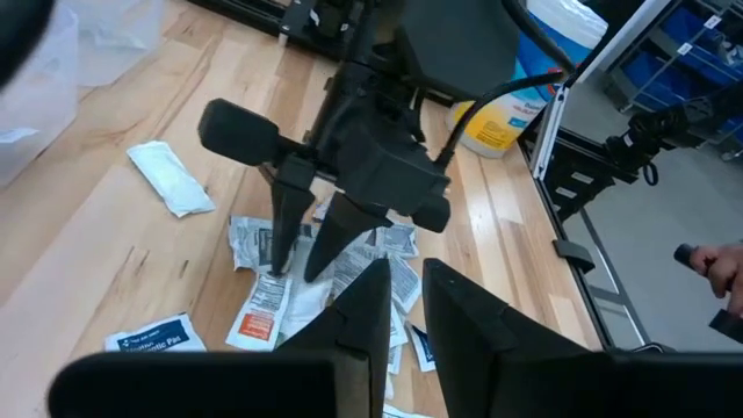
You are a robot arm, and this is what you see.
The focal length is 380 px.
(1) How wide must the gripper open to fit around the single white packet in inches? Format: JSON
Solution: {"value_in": 1.3}
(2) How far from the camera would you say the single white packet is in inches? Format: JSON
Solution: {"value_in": 12.3}
